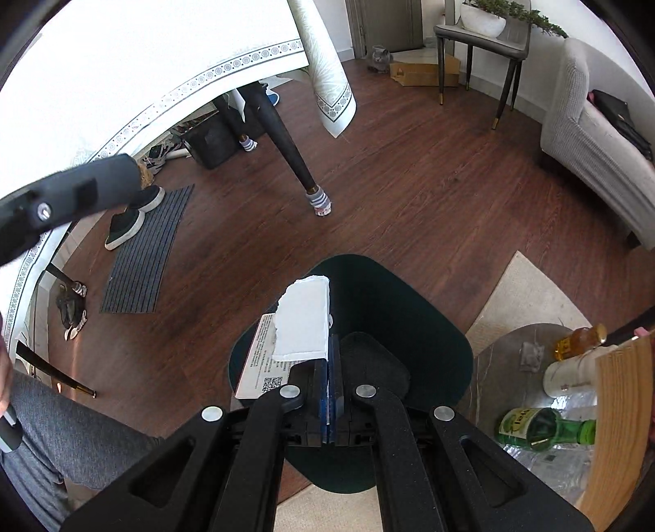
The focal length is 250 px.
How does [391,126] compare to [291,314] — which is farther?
[391,126]

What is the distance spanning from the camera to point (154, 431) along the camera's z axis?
0.48 meters

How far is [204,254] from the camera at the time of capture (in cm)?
71.5

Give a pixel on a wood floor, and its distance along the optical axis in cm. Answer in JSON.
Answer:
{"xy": [409, 196], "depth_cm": 68.2}

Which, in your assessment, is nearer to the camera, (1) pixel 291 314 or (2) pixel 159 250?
(1) pixel 291 314

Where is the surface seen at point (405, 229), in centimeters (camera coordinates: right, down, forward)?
(20.8, -12.3, 63.3)

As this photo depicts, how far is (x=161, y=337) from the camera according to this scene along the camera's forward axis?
0.61m

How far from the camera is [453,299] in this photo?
0.53 m

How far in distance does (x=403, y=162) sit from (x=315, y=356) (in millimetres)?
820

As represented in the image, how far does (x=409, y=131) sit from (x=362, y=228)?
1.765 feet

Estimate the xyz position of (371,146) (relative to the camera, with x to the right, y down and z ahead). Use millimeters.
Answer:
(161, -470, 818)

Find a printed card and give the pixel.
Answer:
(262, 368)

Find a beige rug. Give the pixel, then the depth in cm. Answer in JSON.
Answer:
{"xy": [528, 295], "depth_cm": 48.7}

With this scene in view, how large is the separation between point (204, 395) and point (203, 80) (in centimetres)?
64.7

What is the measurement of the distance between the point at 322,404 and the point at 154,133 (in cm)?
36.6

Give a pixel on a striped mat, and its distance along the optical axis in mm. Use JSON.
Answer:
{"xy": [151, 249], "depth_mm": 781}

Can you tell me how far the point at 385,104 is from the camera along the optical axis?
97.6 cm

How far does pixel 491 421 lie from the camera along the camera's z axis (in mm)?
289

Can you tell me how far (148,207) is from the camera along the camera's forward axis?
34.59 inches

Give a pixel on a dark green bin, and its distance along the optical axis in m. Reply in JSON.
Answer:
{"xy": [409, 310], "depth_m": 0.293}

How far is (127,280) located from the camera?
0.74 metres
